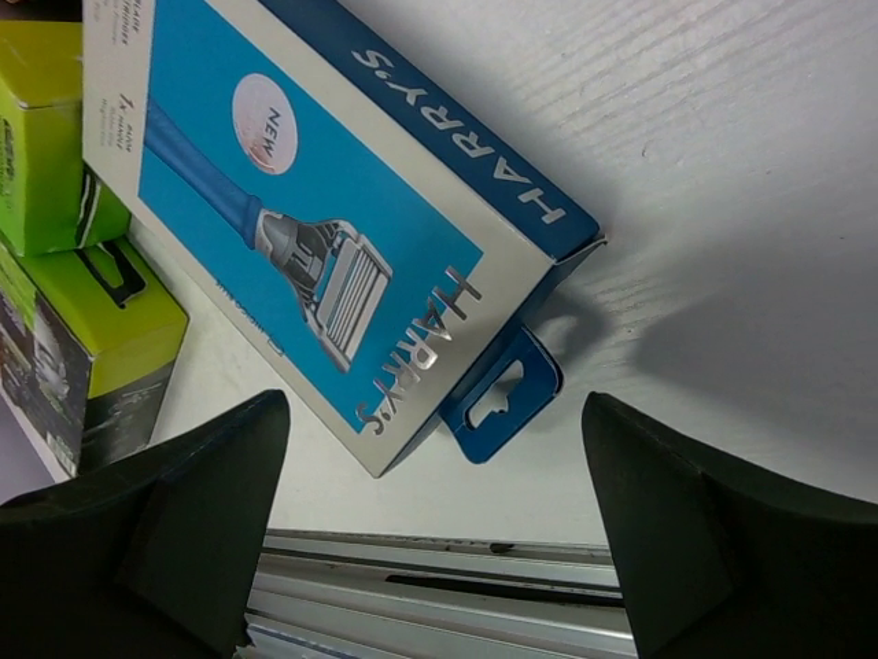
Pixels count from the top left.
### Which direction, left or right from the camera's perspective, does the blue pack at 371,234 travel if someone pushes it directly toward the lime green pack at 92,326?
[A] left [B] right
A

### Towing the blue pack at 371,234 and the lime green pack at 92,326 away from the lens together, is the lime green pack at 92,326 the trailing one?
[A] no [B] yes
A

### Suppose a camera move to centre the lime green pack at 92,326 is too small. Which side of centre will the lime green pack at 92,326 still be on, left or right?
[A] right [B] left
B

